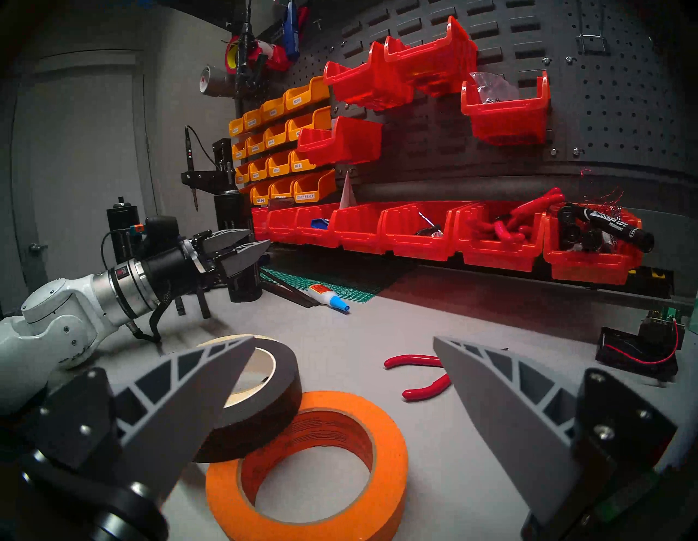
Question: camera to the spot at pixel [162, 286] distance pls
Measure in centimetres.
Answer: 32 centimetres

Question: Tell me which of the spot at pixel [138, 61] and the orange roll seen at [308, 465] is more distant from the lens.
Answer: The spot at pixel [138, 61]

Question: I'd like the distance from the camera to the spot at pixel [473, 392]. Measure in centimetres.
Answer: 8 centimetres

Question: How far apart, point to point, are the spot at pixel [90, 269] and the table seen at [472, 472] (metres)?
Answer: 2.52 metres

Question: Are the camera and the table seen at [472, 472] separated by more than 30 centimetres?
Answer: No

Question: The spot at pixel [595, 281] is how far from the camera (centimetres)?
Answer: 24 centimetres

